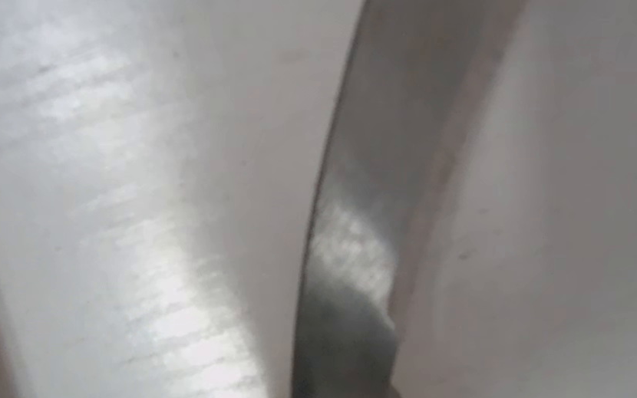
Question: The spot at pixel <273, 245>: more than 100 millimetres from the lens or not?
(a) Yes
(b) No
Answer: b

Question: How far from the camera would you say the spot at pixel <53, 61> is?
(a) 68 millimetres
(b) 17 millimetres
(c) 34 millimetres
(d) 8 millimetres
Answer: a

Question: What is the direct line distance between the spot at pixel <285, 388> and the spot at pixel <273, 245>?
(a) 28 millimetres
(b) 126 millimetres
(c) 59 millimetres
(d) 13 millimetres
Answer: a

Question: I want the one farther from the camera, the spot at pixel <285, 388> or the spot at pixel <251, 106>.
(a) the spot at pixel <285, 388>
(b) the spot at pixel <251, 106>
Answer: a

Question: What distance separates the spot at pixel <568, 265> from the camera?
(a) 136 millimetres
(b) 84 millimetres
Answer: b

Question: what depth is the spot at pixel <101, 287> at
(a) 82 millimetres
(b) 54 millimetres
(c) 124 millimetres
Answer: a

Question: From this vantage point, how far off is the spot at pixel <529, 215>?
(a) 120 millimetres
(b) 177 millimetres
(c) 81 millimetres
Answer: c

